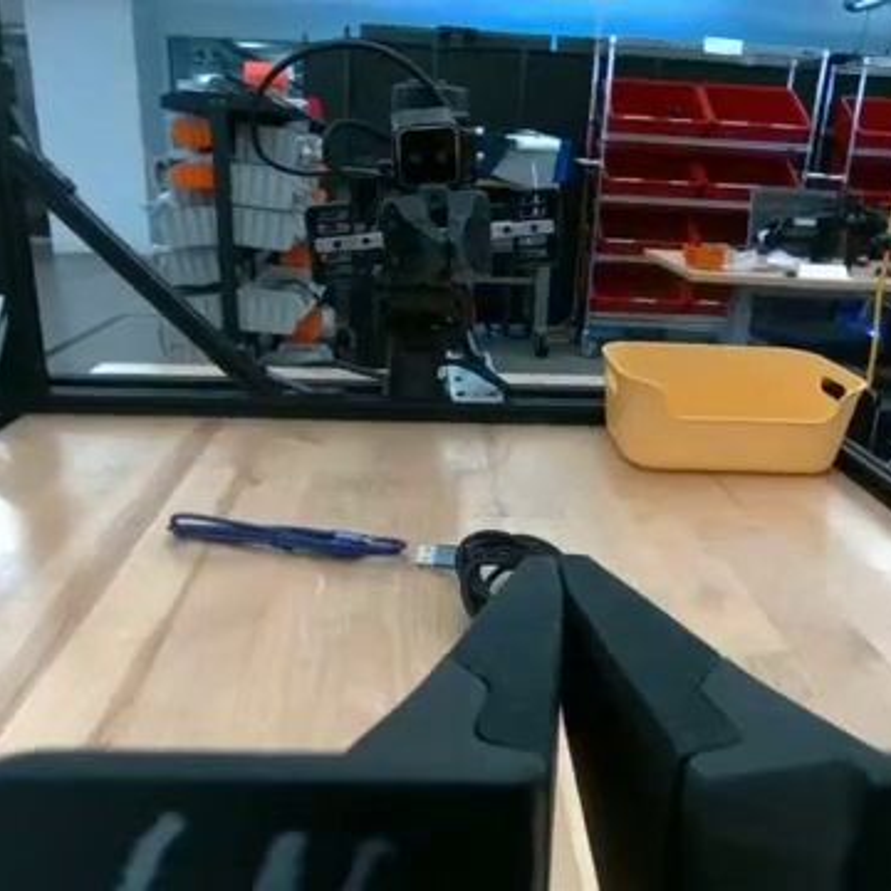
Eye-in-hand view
- Camera-to-yellow bin @ (x=721, y=384) range?
- 73.7cm
- Does the yellow bin @ (x=721, y=384) measure wider than 10cm across? Answer yes or no.
- Yes
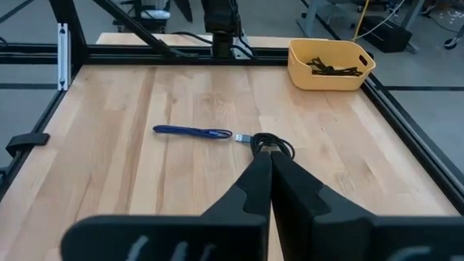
- Camera-to-yellow bin @ (x=341, y=54) range?
- 71.9cm
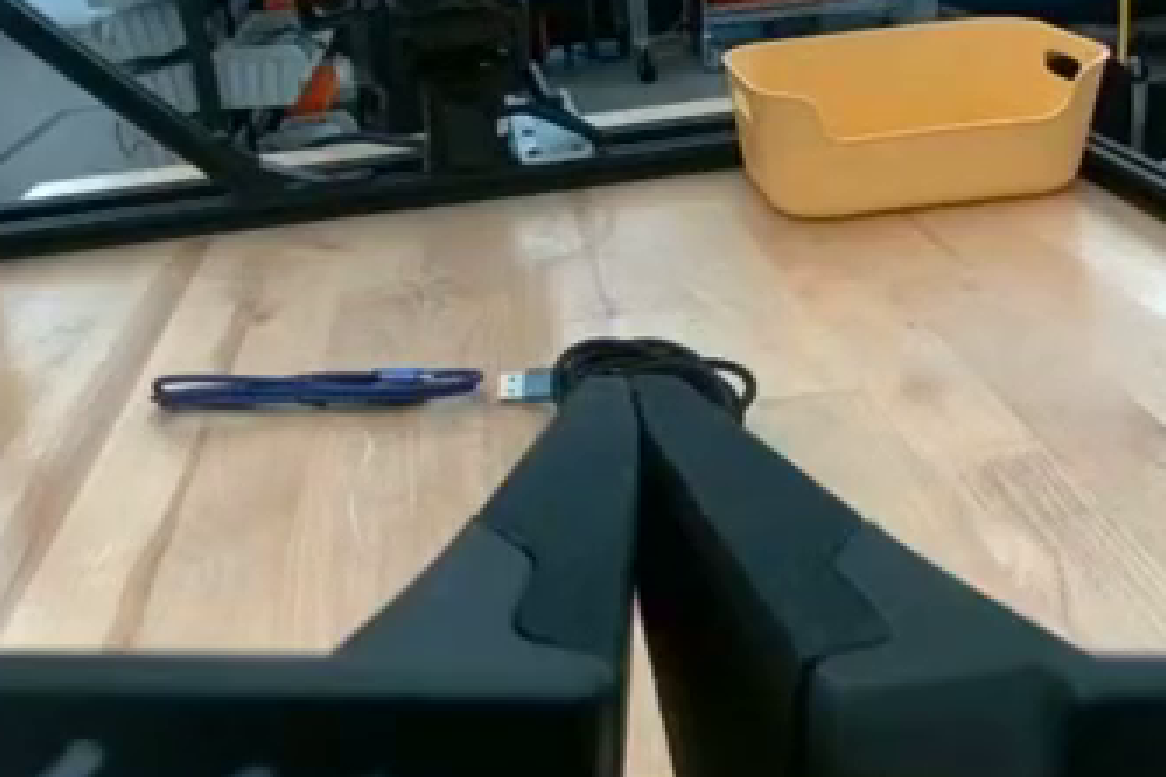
- Camera-to-yellow bin @ (x=964, y=85) range?
- 72.3cm
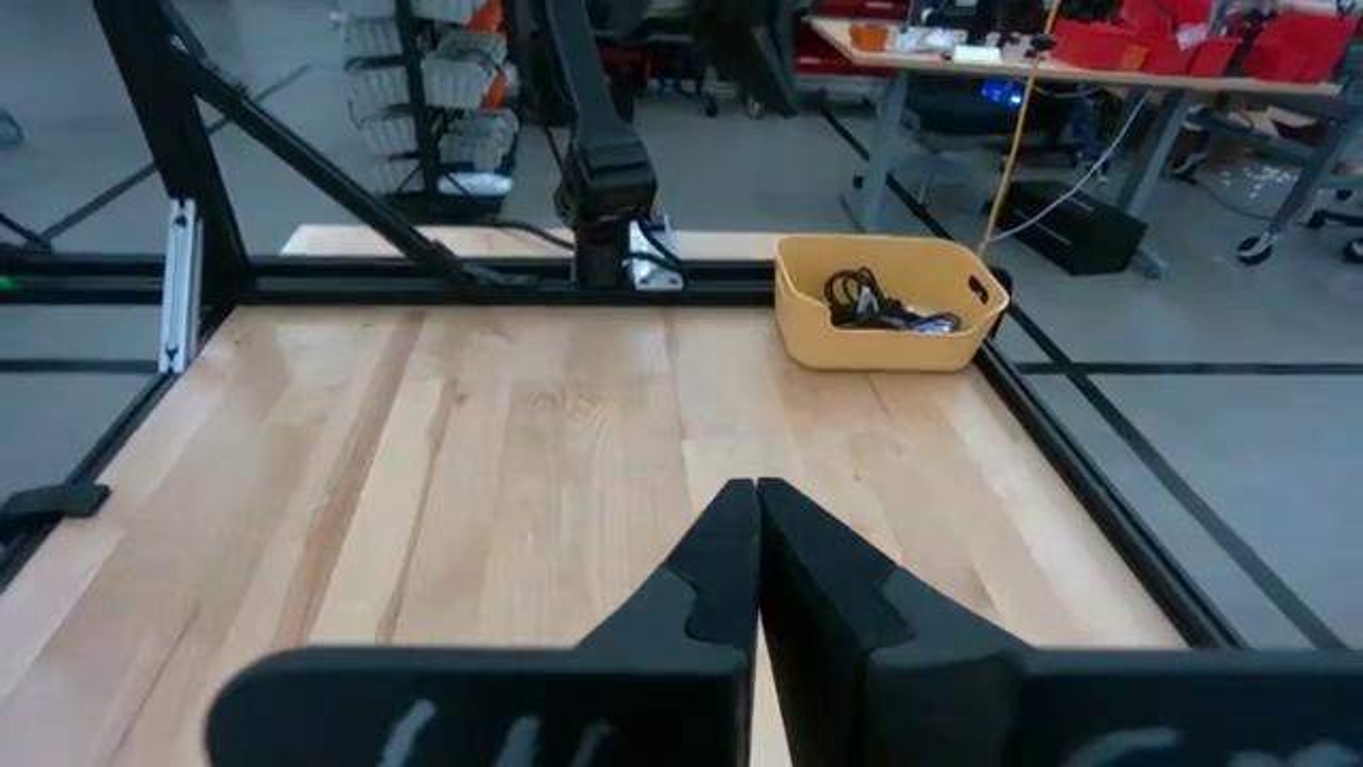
- Camera-to-yellow bin @ (x=929, y=269) range?
- 69.8cm
